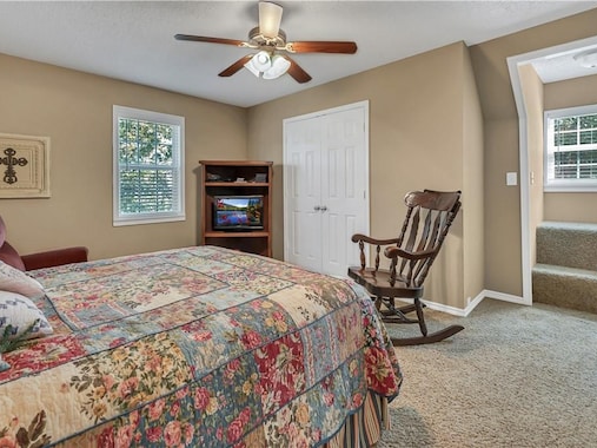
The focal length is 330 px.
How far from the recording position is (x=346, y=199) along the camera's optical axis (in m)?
3.90

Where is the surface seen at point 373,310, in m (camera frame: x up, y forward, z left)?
(-0.40, 1.57, -0.35)

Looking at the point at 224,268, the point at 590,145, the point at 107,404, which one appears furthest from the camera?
the point at 590,145

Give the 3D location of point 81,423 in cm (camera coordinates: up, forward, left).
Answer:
(-44, 72, 48)

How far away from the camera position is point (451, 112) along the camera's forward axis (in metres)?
3.09

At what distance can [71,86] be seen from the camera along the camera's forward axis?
3.32 metres

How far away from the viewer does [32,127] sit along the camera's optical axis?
3.09 m

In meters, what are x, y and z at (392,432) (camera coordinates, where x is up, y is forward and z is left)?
(-1.00, 1.63, -0.45)

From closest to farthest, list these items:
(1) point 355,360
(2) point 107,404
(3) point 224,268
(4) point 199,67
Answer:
(2) point 107,404 < (1) point 355,360 < (3) point 224,268 < (4) point 199,67

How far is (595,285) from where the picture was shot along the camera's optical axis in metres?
3.21

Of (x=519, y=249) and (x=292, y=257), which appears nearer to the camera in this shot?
(x=519, y=249)

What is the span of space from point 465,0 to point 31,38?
3368 millimetres

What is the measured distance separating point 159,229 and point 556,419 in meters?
3.95

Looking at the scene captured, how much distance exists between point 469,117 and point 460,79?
0.35m

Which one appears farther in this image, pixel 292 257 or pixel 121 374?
pixel 292 257

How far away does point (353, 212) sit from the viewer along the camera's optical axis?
3.84 meters

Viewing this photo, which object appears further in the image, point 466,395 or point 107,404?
point 466,395

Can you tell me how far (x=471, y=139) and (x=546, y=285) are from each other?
64.9 inches

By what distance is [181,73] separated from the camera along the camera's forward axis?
140 inches

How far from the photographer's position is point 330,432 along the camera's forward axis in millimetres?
1236

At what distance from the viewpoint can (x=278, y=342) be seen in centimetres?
115

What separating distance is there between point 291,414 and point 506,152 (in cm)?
347

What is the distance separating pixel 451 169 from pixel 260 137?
274cm
